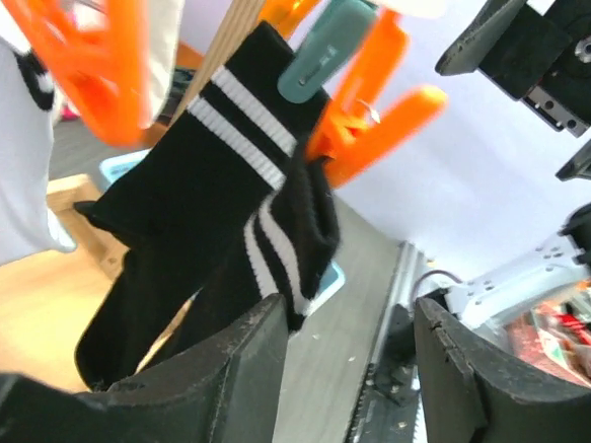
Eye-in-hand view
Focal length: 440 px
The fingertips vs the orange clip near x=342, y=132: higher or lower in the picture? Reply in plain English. The fingertips are lower in the picture.
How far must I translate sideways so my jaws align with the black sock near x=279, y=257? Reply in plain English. The off-center distance of the black sock near x=279, y=257 from the gripper centerline is 2.4 cm left.
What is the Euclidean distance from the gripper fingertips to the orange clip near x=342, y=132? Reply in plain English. From the end effector fingertips to the orange clip near x=342, y=132 it is 5.5 cm.
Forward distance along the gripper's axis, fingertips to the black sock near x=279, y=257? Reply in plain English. In the pointing direction, the distance still to close between the jaws and the black sock near x=279, y=257 is 1.4 cm.
